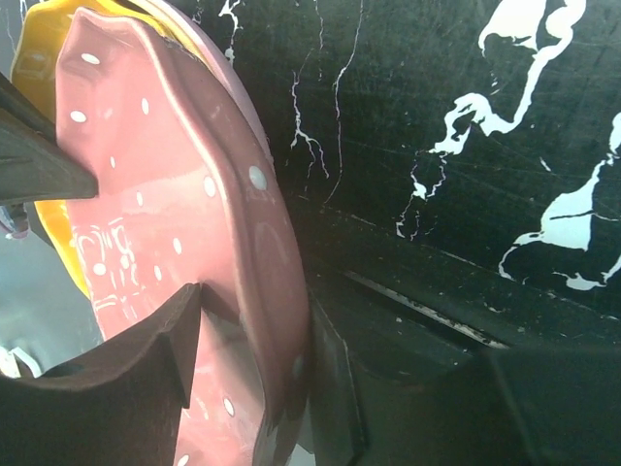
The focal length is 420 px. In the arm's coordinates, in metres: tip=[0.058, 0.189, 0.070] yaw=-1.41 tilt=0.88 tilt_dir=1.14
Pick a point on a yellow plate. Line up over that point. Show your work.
Yellow plate: pixel (48, 21)
Where the gripper would land: (233, 287)
Offset right in the image ≈ -0.137 m
Offset up in the image ≈ 0.089 m
Image right, in the arm's axes = (cos(yaw), sin(yaw)) = (cos(-1.41), sin(-1.41)) = (0.160, -0.987)
Image up, in the arm's axes = (-sin(yaw), cos(yaw)) = (0.987, 0.160)
Move = offset right · image right + offset up · image up = -0.137 · (0.160, -0.987) + 0.089 · (0.987, 0.160) = (0.066, 0.149) m
Target = tip + move = (0.058, 0.189) + (0.066, 0.149) = (0.124, 0.338) m
Distance to move = √(0.066² + 0.149²) = 0.163 m
Already lined up (within 0.02 m)? 0.163 ≥ 0.02, so no
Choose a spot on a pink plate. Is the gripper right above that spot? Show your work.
Pink plate: pixel (184, 220)
Where the gripper would land: (233, 287)
Offset right in the image ≈ -0.033 m
Offset up in the image ≈ 0.014 m
Image right, in the arm's axes = (cos(yaw), sin(yaw)) = (cos(-1.41), sin(-1.41)) = (0.160, -0.987)
Image up, in the arm's axes = (-sin(yaw), cos(yaw)) = (0.987, 0.160)
Move = offset right · image right + offset up · image up = -0.033 · (0.160, -0.987) + 0.014 · (0.987, 0.160) = (0.009, 0.035) m
Target = tip + move = (0.058, 0.189) + (0.009, 0.035) = (0.067, 0.224) m
Distance to move = √(0.009² + 0.035²) = 0.036 m
Lined up (within 0.02 m)? 0.036 ≥ 0.02, so no
